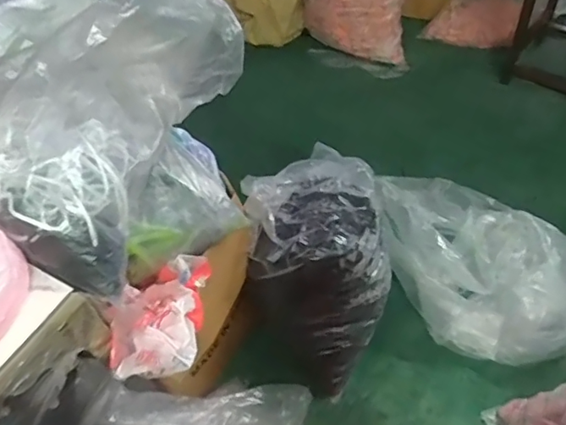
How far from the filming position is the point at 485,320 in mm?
1237

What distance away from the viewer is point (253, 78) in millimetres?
2066

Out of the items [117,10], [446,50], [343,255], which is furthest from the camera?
[446,50]

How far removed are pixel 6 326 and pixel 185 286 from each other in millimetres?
315

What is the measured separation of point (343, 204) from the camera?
1135 mm

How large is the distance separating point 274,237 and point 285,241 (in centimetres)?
2.6

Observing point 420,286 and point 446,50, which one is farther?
point 446,50

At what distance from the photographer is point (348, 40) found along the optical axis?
2152mm

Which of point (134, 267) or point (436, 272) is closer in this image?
point (134, 267)

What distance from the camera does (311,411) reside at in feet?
3.884

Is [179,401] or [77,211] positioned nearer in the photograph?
[77,211]

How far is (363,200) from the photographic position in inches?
45.37

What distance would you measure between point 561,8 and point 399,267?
1608 mm

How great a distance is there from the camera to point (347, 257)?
1.106m

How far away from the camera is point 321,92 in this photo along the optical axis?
6.426ft

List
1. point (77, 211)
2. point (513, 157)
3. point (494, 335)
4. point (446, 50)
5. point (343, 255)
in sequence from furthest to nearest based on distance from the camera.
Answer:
1. point (446, 50)
2. point (513, 157)
3. point (494, 335)
4. point (343, 255)
5. point (77, 211)

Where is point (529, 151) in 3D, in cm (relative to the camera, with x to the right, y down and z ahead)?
(85.8, -21.4, 172.8)

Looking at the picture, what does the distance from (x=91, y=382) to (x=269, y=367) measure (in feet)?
1.343

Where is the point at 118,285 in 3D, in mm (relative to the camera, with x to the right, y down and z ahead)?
(-237, 106, 754)

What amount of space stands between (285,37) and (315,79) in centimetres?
48.0

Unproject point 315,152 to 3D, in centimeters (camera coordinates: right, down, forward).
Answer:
(8.7, -15.5, 132.5)

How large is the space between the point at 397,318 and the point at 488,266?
279mm

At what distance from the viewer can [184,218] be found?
35.89 inches
